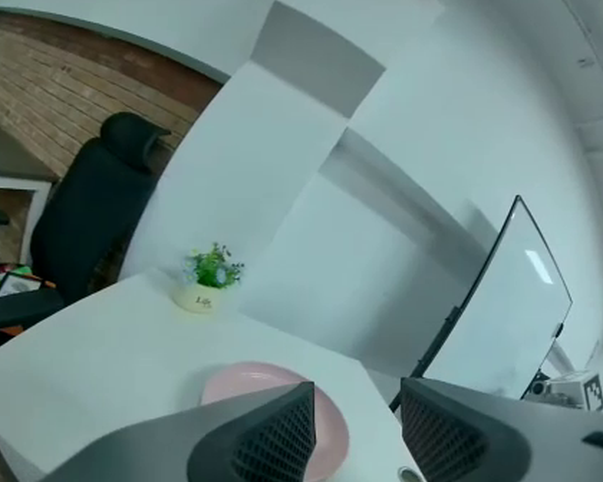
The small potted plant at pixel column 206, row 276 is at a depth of 538 millimeters.
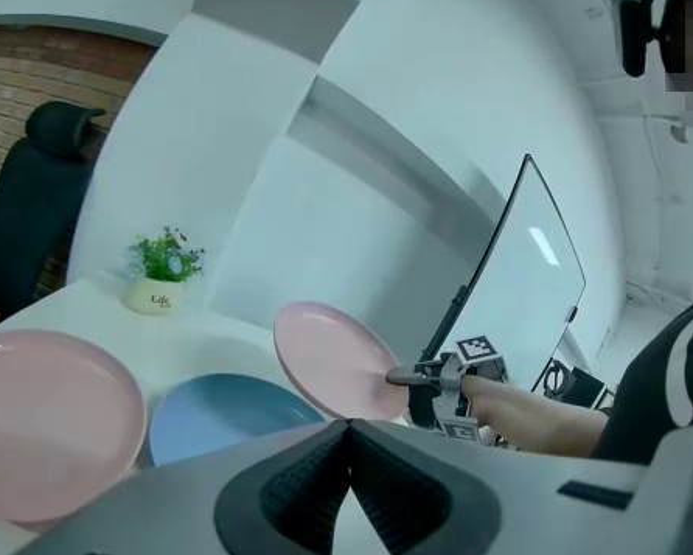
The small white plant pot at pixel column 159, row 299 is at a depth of 414 millimeters.
